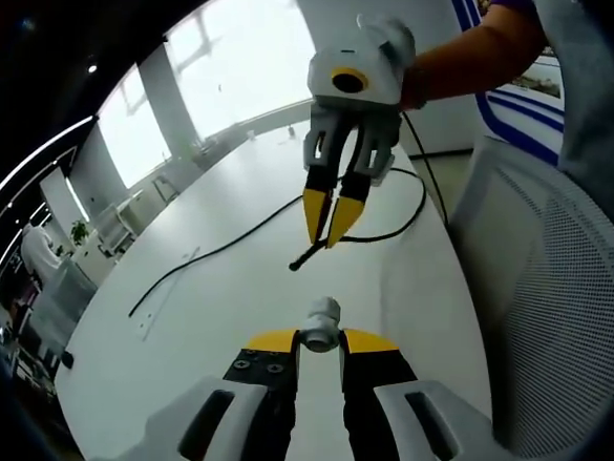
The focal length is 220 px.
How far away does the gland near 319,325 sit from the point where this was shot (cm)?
around 11.3 centimetres
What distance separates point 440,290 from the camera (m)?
around 0.243 metres
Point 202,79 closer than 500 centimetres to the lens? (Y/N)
Y
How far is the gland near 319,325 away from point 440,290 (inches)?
around 8.4 inches
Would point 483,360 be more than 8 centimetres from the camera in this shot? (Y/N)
Y
